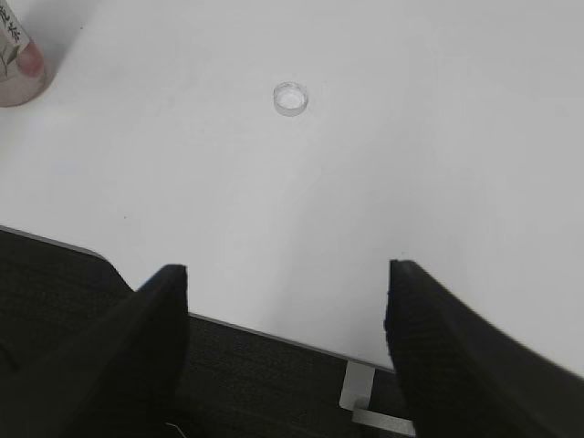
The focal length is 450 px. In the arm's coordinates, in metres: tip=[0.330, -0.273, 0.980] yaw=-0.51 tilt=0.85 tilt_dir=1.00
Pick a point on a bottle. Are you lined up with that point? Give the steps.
Bottle: at (23, 75)
Spot straight below the gripper: (252, 392)
Error right in the image ≈ -0.204 m
Error up in the image ≈ 0.230 m
Image right, in the arm's axes = (cos(yaw), sin(yaw)) = (cos(-0.51), sin(-0.51)) = (0.873, -0.488)
Image up, in the arm's axes = (-sin(yaw), cos(yaw)) = (0.488, 0.873)
Move = error right × image right + error up × image up = -0.204 × (0.873, -0.488) + 0.230 × (0.488, 0.873) = (-0.066, 0.300) m
Target = tip + move = (0.330, -0.273) + (-0.066, 0.300) = (0.264, 0.027) m
Distance to move = √((-0.066)² + 0.300²) = 0.307 m
Lined up (within 0.02 m)? 0.307 ≥ 0.02, so no
